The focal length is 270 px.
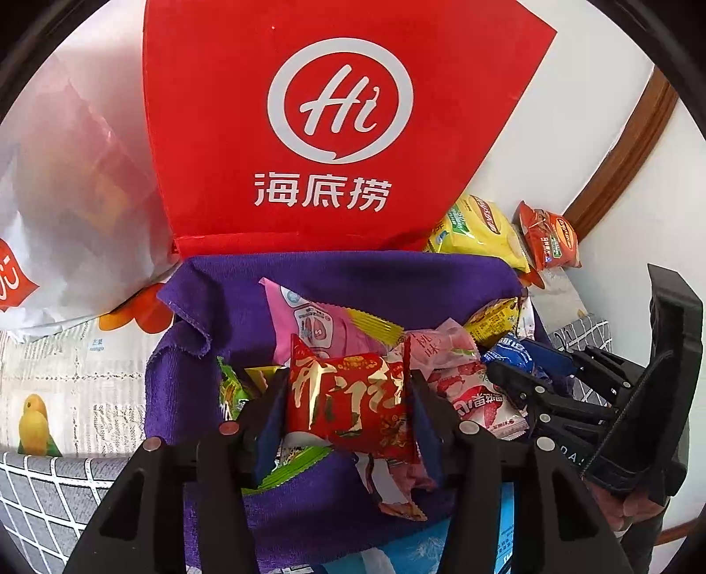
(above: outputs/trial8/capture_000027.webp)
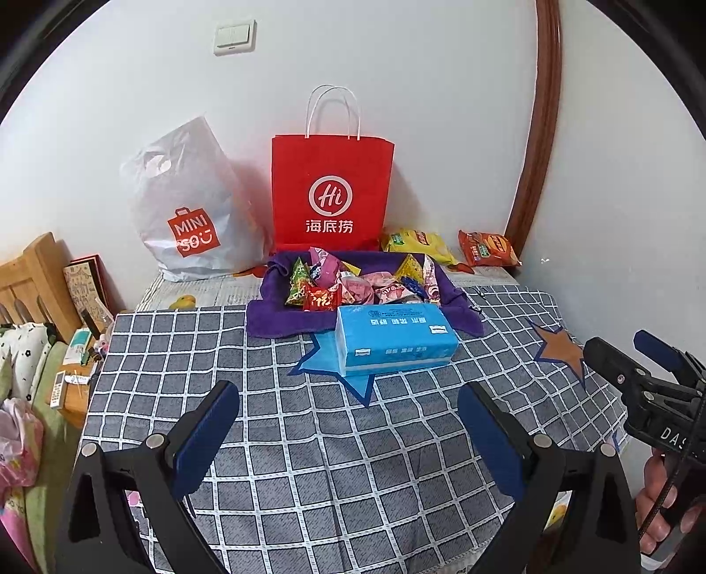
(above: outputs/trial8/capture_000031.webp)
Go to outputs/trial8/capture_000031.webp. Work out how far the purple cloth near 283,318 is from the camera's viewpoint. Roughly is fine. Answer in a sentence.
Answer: The purple cloth near 283,318 sits 38 cm from the camera.
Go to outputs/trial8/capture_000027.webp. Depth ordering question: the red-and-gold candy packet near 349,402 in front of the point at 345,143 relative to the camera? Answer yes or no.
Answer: yes
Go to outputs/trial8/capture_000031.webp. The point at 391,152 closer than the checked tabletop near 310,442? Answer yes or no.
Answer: no
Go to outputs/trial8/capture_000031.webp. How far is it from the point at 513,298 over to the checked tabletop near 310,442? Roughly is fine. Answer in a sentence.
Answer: The direct distance between the point at 513,298 and the checked tabletop near 310,442 works out to 53 cm.
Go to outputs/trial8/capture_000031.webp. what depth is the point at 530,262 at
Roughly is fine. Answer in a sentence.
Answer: Seen from the camera, the point at 530,262 lies at a depth of 69 cm.
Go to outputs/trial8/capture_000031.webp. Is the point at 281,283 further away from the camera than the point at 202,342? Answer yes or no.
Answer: yes
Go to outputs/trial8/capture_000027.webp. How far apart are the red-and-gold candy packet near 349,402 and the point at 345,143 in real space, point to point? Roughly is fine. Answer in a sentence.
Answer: The distance from the red-and-gold candy packet near 349,402 to the point at 345,143 is 14 cm.
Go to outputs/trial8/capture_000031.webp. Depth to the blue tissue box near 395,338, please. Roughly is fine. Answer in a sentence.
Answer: From the lens, the blue tissue box near 395,338 is about 34 cm away.
